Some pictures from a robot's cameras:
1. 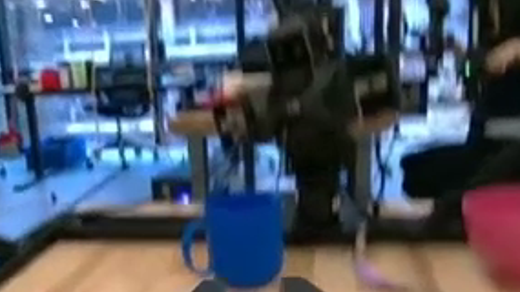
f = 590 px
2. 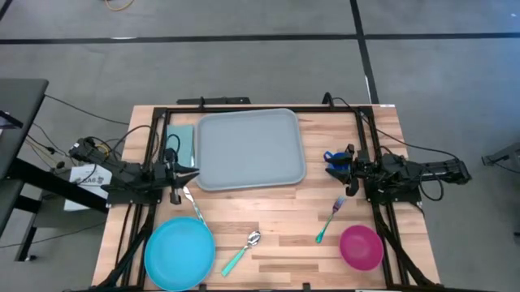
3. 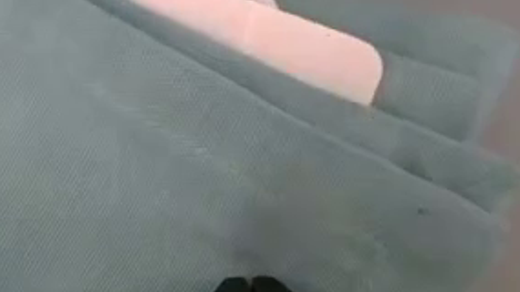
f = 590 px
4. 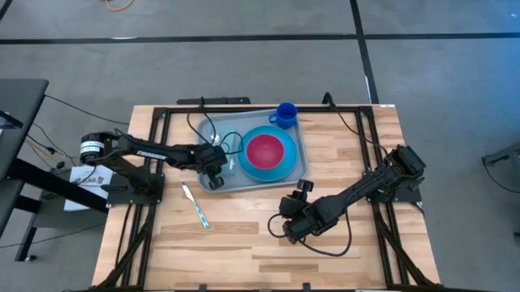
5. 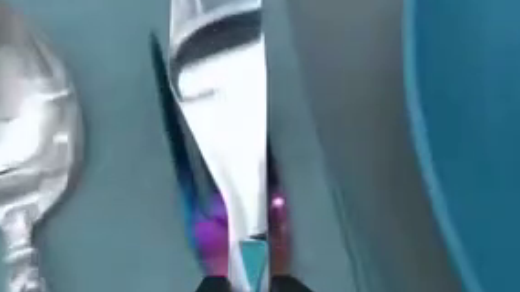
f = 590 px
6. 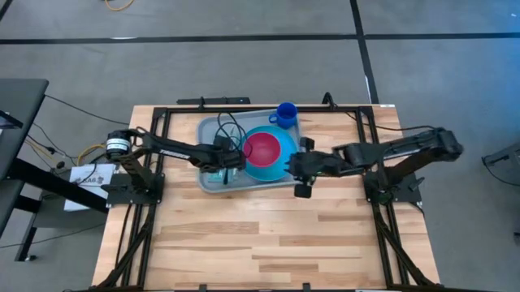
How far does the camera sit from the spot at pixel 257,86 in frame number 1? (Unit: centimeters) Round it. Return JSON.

{"value_cm": 62}

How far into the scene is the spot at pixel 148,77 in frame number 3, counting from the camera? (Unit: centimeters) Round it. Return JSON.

{"value_cm": 11}

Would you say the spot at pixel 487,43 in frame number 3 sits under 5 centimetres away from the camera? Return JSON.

{"value": false}

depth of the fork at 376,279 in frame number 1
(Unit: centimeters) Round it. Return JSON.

{"value_cm": 65}

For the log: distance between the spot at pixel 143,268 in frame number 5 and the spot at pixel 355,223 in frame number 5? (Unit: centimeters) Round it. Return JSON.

{"value_cm": 6}

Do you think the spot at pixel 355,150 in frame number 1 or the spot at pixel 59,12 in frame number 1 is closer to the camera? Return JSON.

{"value": "spot at pixel 355,150 in frame number 1"}

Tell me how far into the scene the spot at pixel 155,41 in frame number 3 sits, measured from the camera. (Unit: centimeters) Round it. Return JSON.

{"value_cm": 11}

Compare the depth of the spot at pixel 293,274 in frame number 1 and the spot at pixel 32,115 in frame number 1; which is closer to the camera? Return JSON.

{"value": "spot at pixel 293,274 in frame number 1"}

